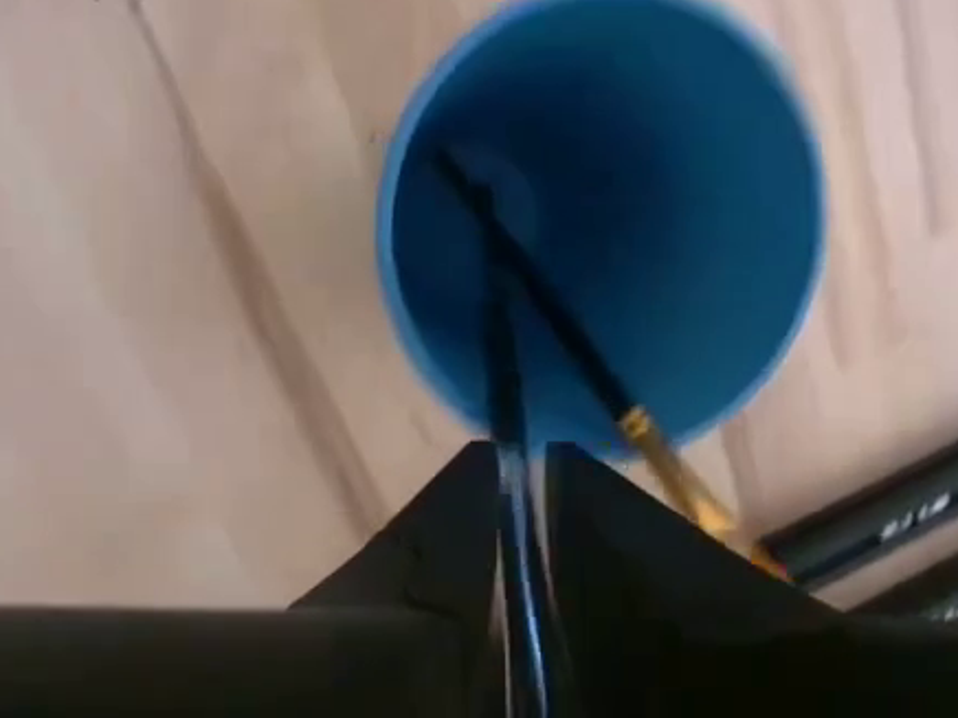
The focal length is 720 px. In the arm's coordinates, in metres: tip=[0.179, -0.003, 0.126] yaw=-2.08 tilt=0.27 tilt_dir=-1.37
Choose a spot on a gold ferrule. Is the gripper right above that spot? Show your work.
Gold ferrule: at (649, 438)
Where the gripper would land: (411, 328)
Offset right in the image ~ 0.027 m
Offset up in the image ~ -0.002 m
Image right, in the arm's axes = (cos(yaw), sin(yaw)) = (cos(-2.08), sin(-2.08)) = (-0.487, -0.873)
Image up, in the arm's axes = (-sin(yaw), cos(yaw)) = (0.873, -0.487)
Move = offset right * image right + offset up * image up = 0.027 * (-0.487, -0.873) + (-0.002) * (0.873, -0.487) = (-0.015, -0.023) m
Goal = tip + move = (0.179, -0.003) + (-0.015, -0.023) = (0.164, -0.026) m
Distance to move = sqrt((-0.015)**2 + (-0.023)**2) = 0.027 m
Lined up (within 0.02 m)? 0.027 >= 0.02, so no
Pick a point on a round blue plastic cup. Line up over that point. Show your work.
Round blue plastic cup: at (713, 170)
Where the gripper would land: (411, 328)
Offset right in the image ~ 0.054 m
Offset up in the image ~ 0.049 m
Image right, in the arm's axes = (cos(yaw), sin(yaw)) = (cos(-2.08), sin(-2.08)) = (-0.487, -0.873)
Image up, in the arm's axes = (-sin(yaw), cos(yaw)) = (0.873, -0.487)
Move = offset right * image right + offset up * image up = 0.054 * (-0.487, -0.873) + 0.049 * (0.873, -0.487) = (0.016, -0.071) m
Goal = tip + move = (0.179, -0.003) + (0.016, -0.071) = (0.195, -0.074) m
Distance to move = sqrt(0.016**2 + (-0.071)**2) = 0.073 m
Lined up to begin with (within 0.02 m)? 0.073 >= 0.02, so no
